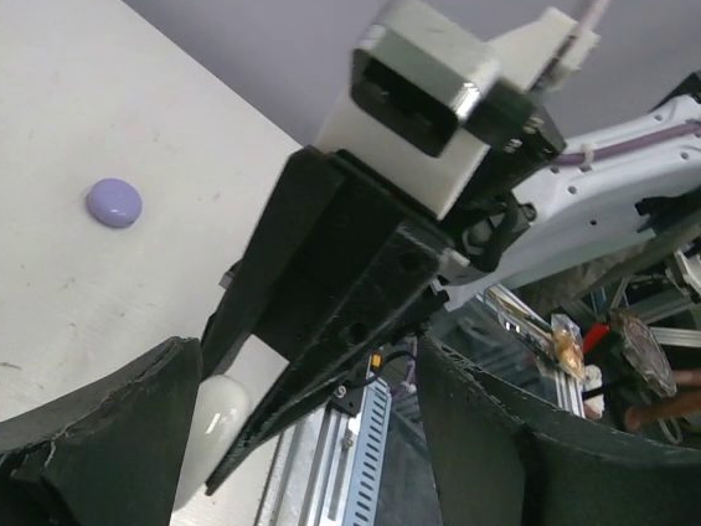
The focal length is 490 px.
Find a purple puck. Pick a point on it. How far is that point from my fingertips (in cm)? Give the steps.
Where the fingertips would meet: at (304, 346), depth ≈ 14.9 cm
Purple puck: at (112, 199), depth ≈ 45.6 cm
Forward = object depth - fingertip depth = 45.6 - 14.9 = 30.7 cm
Right of the fingertips ≈ -18.1 cm
Down from the fingertips ≈ -10.1 cm
Straight-line distance = √(forward² + right² + down²) = √(30.7² + (-18.1)² + (-10.1)²) = 37.0 cm
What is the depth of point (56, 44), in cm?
53.1
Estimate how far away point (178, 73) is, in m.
0.63
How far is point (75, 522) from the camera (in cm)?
7.3
